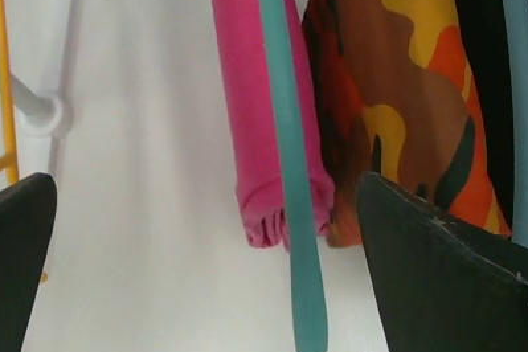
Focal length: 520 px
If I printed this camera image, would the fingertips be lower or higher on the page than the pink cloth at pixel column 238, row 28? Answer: lower
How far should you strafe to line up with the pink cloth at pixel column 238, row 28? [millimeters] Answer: 17 millimeters right
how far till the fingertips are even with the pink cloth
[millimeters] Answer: roughly 160 millimeters
